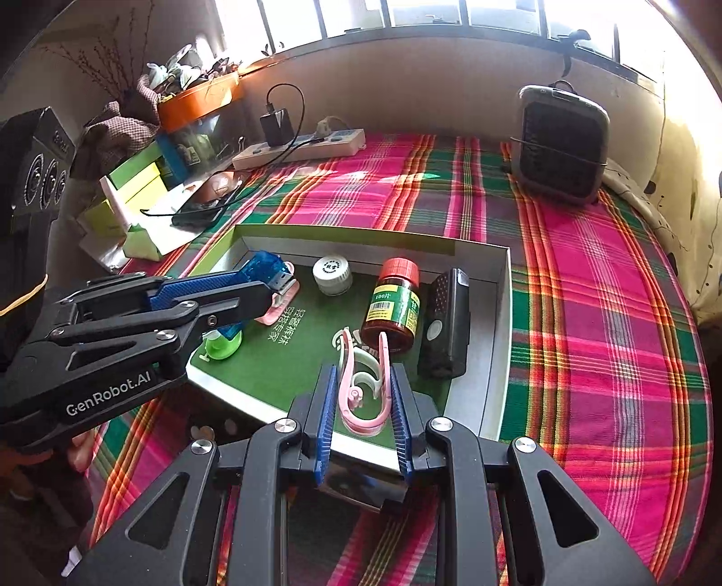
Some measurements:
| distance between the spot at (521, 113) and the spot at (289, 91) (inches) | 19.6 |
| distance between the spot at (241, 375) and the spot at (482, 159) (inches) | 15.8 |
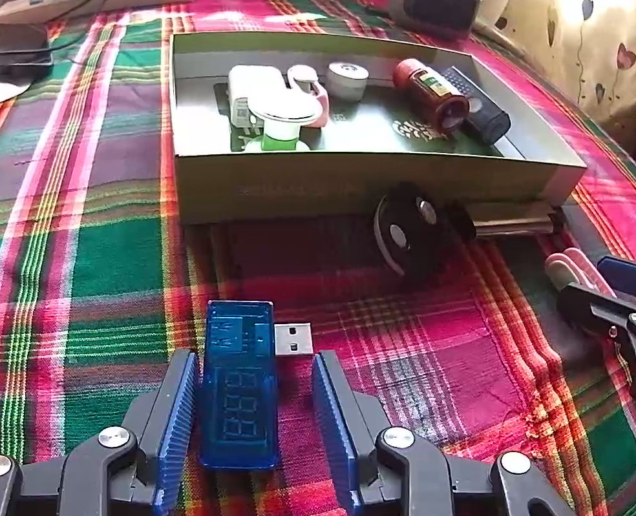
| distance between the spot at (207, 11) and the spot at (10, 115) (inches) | 10.1 |
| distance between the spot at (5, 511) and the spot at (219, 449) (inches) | 2.5 |
